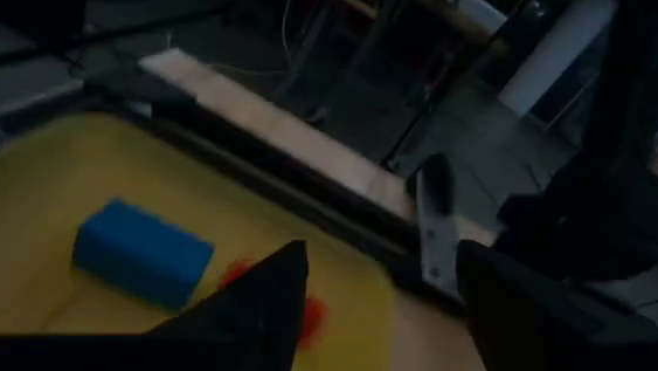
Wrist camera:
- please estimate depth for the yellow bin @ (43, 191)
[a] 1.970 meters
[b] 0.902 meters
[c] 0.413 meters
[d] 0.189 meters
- [d]
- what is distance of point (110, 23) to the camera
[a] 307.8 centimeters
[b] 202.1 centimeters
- [b]
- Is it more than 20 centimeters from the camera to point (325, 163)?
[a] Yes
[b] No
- [a]
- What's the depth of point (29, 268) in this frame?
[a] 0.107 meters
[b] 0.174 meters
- [b]
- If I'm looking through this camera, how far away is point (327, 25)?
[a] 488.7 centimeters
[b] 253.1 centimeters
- [b]
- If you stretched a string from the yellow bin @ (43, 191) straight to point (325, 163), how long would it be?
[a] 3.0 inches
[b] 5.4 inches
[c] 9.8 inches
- [c]
